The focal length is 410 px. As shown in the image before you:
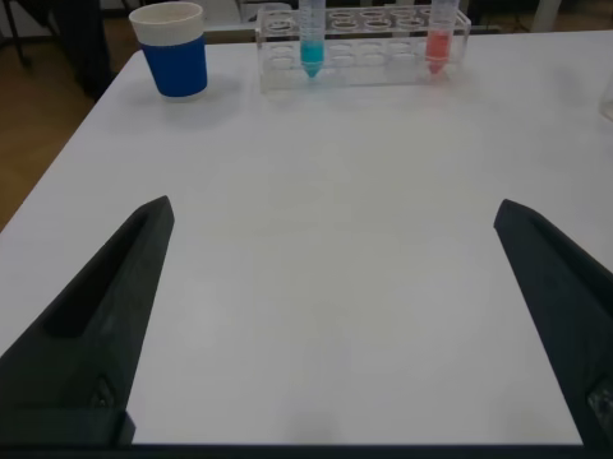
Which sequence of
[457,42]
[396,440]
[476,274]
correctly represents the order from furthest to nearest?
[457,42] > [476,274] > [396,440]

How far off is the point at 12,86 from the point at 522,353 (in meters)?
2.787

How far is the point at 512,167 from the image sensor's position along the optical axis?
37.6 centimetres

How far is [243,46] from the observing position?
599 millimetres

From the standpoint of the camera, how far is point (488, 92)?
0.486 m

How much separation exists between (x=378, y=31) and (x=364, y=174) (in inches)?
8.97

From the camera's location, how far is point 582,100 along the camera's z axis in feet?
1.537

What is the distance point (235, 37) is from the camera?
6.489 feet

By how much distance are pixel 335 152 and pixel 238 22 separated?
6.187 feet

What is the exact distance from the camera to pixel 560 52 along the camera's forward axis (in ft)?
1.863

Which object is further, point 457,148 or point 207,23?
point 207,23

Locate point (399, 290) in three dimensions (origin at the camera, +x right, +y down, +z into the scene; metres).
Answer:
(0.062, 0.041, 0.278)

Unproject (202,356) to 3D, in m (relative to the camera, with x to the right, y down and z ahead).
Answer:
(-0.062, 0.076, 0.246)

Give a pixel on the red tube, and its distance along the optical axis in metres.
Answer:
(439, 37), 0.460 metres

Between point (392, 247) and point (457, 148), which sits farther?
point (457, 148)

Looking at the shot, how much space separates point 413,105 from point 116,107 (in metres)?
0.340

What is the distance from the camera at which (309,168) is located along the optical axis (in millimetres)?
380

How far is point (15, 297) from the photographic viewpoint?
11.01 inches
